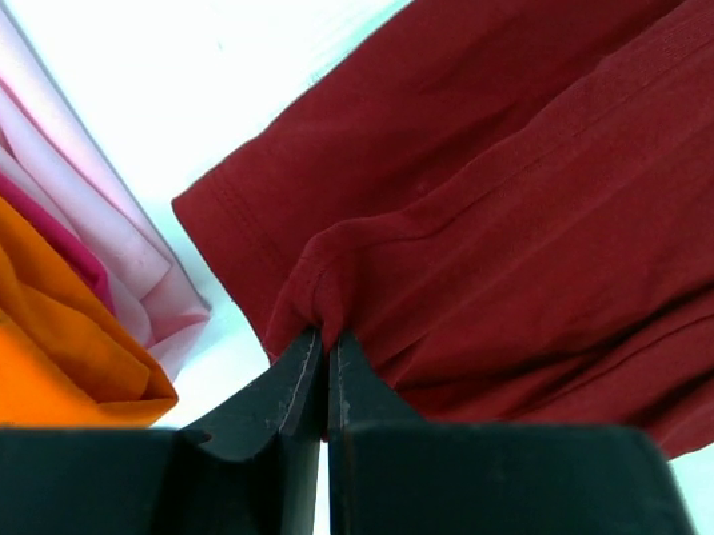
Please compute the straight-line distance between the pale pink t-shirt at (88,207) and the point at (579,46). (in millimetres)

194

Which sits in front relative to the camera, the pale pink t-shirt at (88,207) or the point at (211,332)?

pale pink t-shirt at (88,207)

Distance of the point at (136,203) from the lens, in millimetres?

214

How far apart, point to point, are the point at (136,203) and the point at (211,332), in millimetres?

65

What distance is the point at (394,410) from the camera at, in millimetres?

88

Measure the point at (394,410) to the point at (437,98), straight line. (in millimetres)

139

